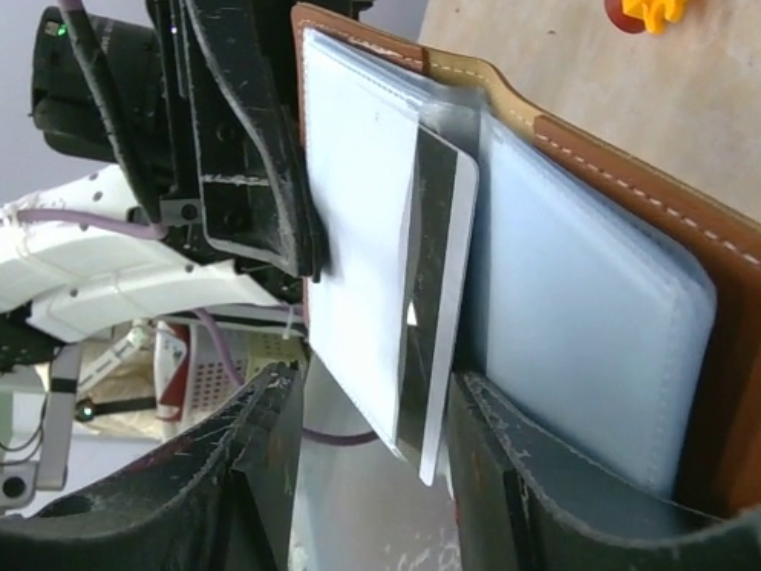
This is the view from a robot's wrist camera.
Query: Distance of the grey card seen at (446, 264) from the gripper fingertips? A rough figure will do.
Result: roughly 36 mm
